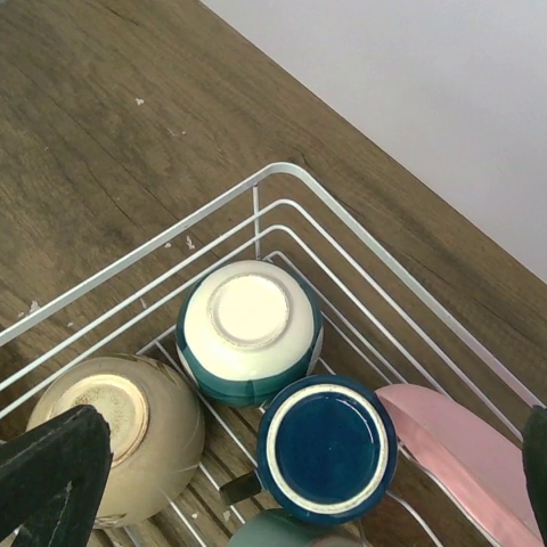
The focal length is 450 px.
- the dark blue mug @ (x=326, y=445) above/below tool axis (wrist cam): down by 12.6 centimeters
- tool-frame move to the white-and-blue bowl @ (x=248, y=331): left by 4.5 centimeters, then down by 9.3 centimeters, then forward by 18.7 centimeters
